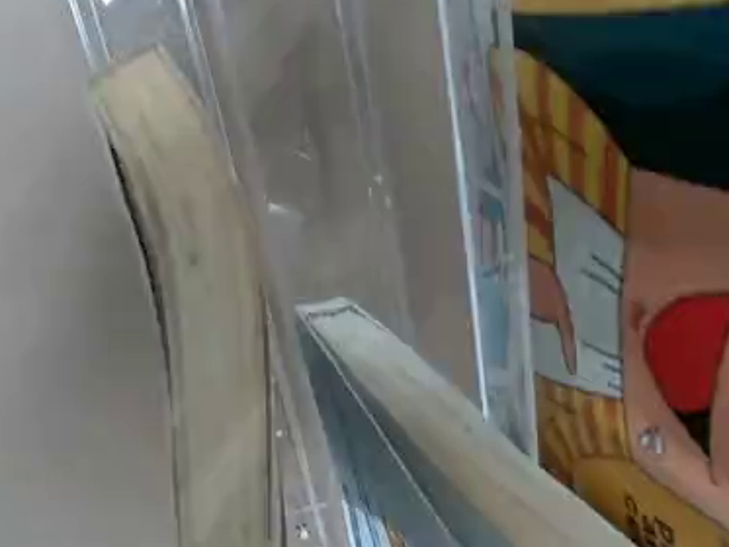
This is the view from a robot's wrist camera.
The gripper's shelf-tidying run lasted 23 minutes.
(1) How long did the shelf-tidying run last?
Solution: The shelf-tidying run lasted 23 minutes.
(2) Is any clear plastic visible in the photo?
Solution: Yes, there is.
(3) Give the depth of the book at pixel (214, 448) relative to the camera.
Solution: 0.109 metres, roughly.
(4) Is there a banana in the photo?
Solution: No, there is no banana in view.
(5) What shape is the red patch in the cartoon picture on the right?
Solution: It is rounded, roughly like an oval.
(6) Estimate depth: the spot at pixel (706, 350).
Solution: Around 0.130 metres.
